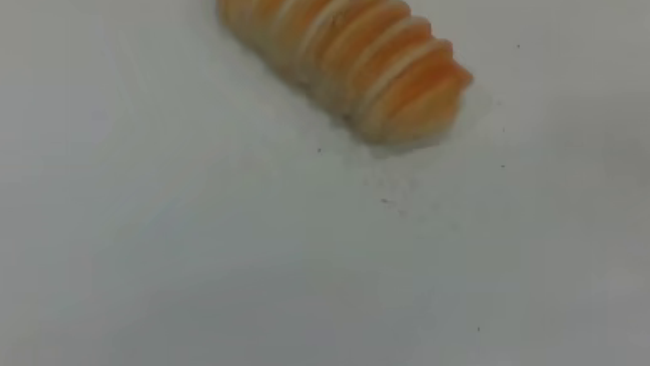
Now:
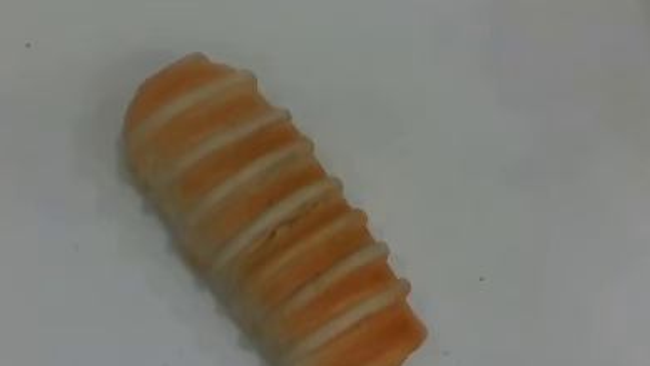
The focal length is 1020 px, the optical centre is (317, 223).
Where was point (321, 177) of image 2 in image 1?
out of view
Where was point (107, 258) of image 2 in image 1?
[224, 90]
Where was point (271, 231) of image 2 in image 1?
[330, 21]
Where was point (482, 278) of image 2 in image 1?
[507, 51]
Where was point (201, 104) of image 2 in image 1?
out of view
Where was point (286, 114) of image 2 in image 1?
out of view
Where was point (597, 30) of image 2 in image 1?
out of view
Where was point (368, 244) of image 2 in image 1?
[408, 15]
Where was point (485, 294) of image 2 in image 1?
[512, 62]
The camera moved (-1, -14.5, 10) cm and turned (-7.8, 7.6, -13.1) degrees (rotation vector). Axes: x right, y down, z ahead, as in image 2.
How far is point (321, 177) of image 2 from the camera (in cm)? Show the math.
Same point in image 1: out of view, so can't triangulate
Estimated depth: about 31.6 cm
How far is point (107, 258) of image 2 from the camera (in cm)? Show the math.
Same point in image 1: (224, 90)
Lens distortion: small
With the camera's turn undone = (224, 90) rotated by (7.8, -7.6, 13.1) degrees = (132, -92)
Shift in y = -92 - 258 = -350 px
Pixels from centre = -92 - 223 = -315 px
Depth = (focal length * move down - pixels from centre * move ahead) / shift = (1020 * (-14.5) - (-315) * 10) / (-350) = (-14790 - (-3150)) / (-350) = -11640 / (-350) = 33.3 cm
